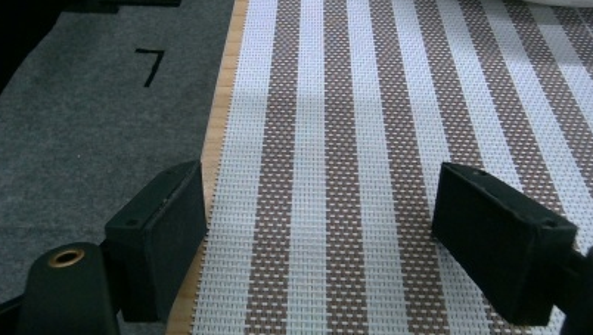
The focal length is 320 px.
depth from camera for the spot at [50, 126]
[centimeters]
89.4 cm.
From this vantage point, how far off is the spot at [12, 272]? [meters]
0.701 m.
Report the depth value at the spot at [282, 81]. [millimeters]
131 mm.
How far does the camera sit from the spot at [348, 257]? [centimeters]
9.7 cm.
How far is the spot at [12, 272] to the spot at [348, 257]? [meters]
0.913 m.
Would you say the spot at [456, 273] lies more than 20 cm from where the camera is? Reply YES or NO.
NO.
